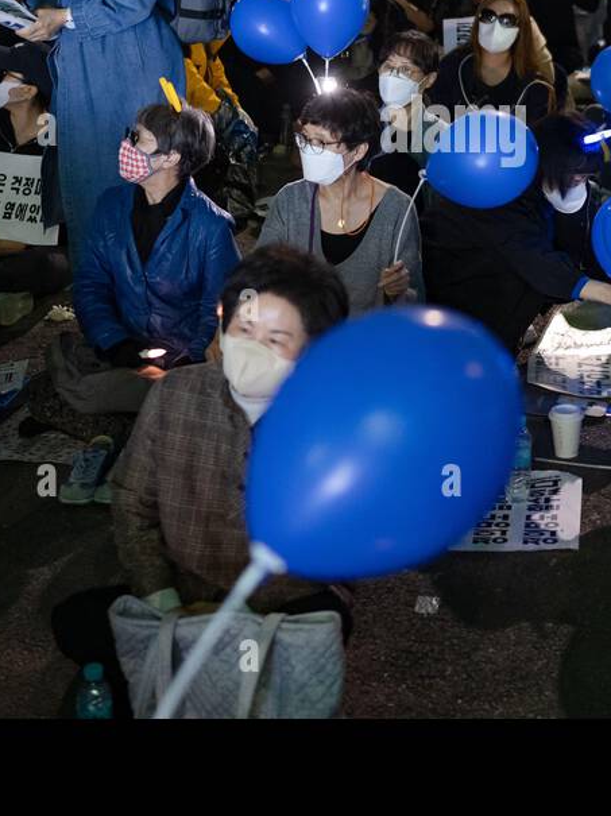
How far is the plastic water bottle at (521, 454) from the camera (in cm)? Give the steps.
Endpoints: (525, 416), (513, 503)
Real size: about 30.8 cm
Size in the image = sqrt((525 - 513)^2 + (503 - 416)^2) = 88 px
Focal length: about 1830 px
Distance from the camera = focal length * real size / size in the image = 1830 * 30.8 / 88 = 640.5 cm
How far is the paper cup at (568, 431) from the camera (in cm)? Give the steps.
Endpoints: (566, 402), (566, 460)
Real size: about 21.1 cm
Size in the image = 460 - 402 = 58 px
Distance from the camera = focal length * real size / size in the image = 1830 * 21.1 / 58 = 665.7 cm
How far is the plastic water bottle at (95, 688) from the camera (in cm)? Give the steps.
Endpoints: (93, 663), (93, 719)
Real size: about 14.4 cm
Size in the image = 719 - 663 = 56 px
Distance from the camera = focal length * real size / size in the image = 1830 * 14.4 / 56 = 470.6 cm
